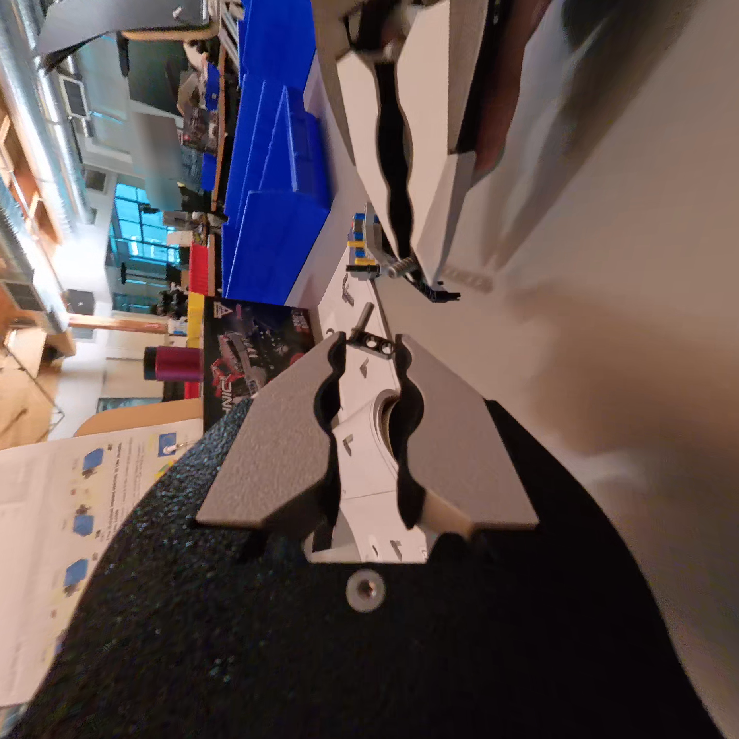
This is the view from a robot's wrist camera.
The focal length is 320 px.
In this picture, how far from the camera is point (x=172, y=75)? Close to 403.8 centimeters.
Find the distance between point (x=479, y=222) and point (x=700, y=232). Straight line: 11.0 centimeters.
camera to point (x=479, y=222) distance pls The depth is 20.3 centimeters.
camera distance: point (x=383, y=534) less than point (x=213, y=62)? yes
